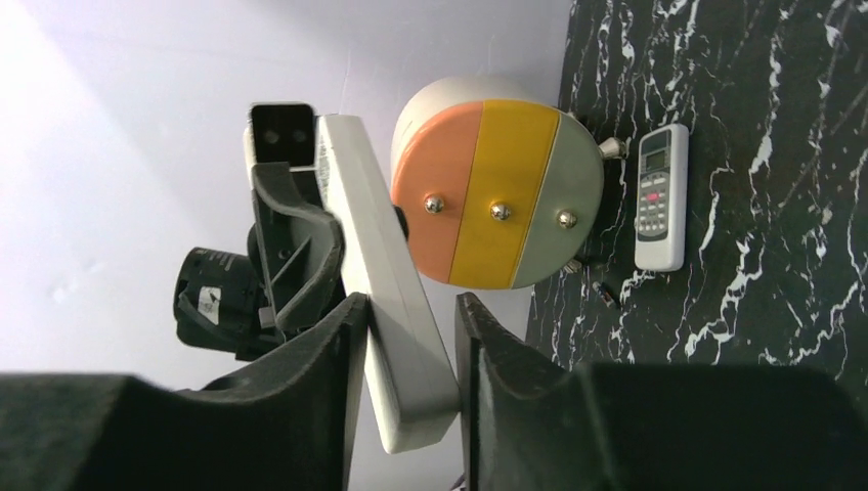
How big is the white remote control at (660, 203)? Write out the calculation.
True size ≈ 13.2 cm
Edge pixels: (658, 270), (664, 127)
Apparent size = √((664 − 658)² + (270 − 127)²) = 143 px
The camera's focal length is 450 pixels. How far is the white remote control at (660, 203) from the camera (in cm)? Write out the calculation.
Distance from the camera = focal length × true size / apparent size = 450 × 13.2 / 143 = 41.5 cm
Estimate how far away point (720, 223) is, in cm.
35.6
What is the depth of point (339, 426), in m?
0.102
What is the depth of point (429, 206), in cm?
47.4
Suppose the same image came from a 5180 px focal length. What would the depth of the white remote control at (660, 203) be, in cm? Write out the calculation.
Distance from the camera = focal length × true size / apparent size = 5180 × 13.2 / 143 = 478.2 cm
